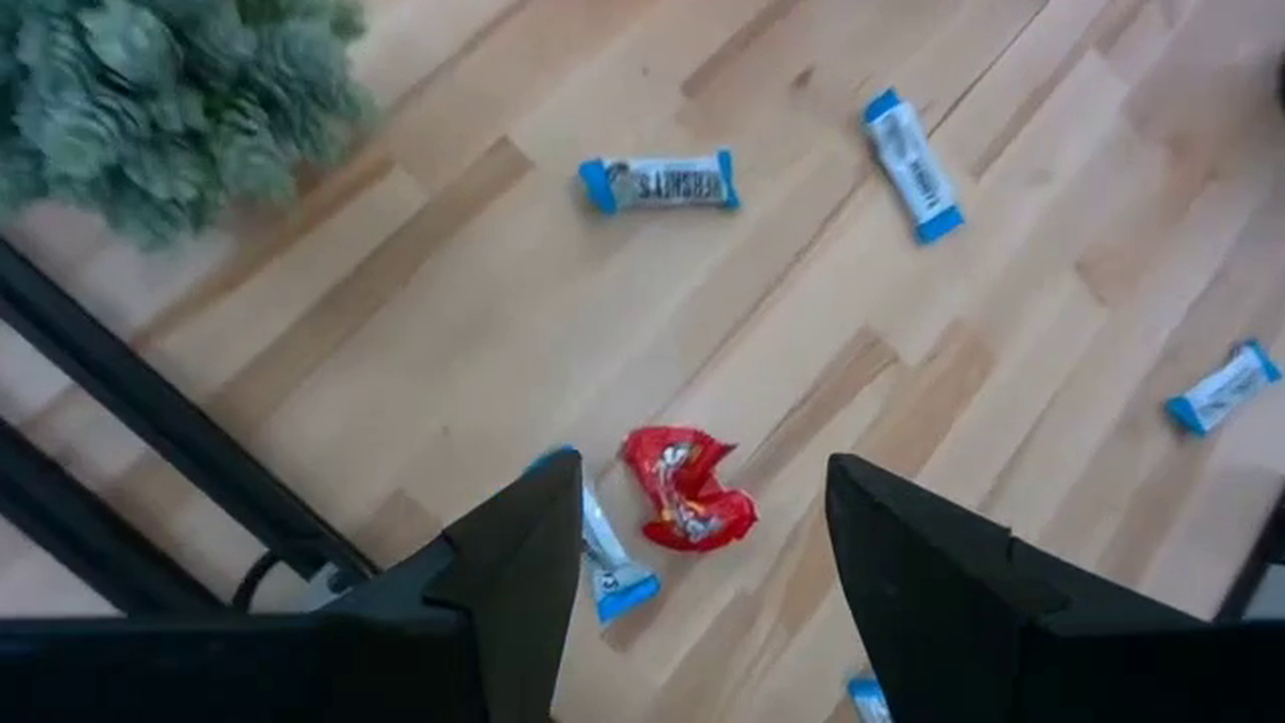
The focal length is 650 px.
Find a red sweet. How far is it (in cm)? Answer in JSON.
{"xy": [683, 489], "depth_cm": 33.7}
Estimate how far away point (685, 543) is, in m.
0.33
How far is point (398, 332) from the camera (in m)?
0.33
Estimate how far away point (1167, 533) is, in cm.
43.0
